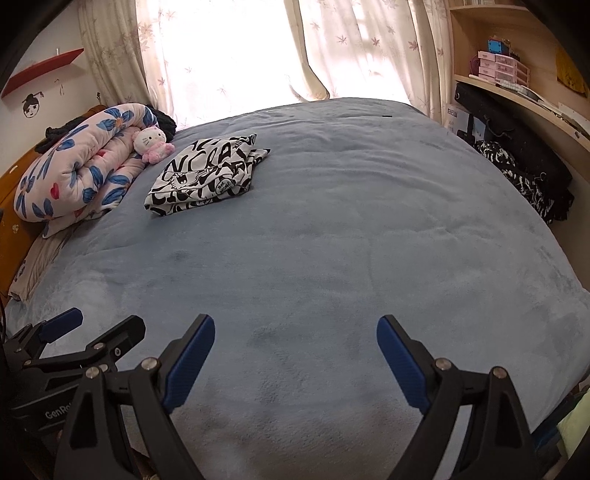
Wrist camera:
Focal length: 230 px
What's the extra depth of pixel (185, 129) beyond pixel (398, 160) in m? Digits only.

0.59

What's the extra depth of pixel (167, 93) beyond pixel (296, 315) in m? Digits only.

0.66

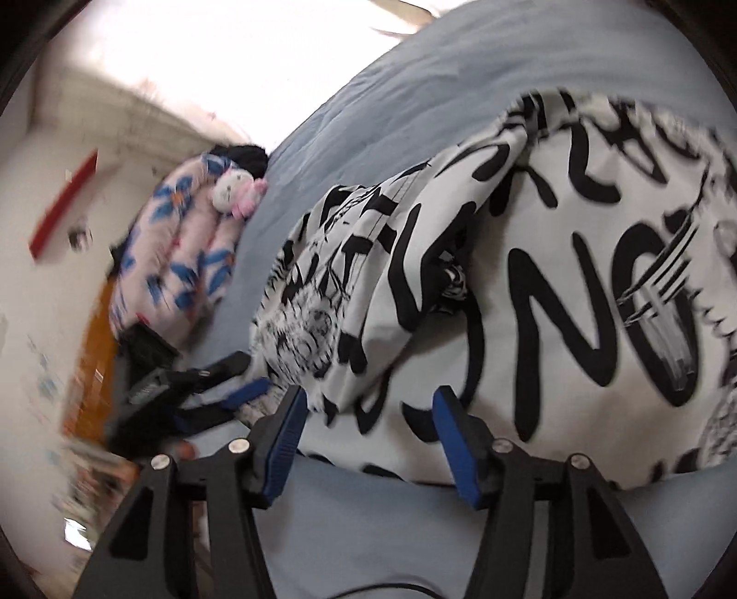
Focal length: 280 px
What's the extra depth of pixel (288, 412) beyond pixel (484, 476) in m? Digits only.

0.03

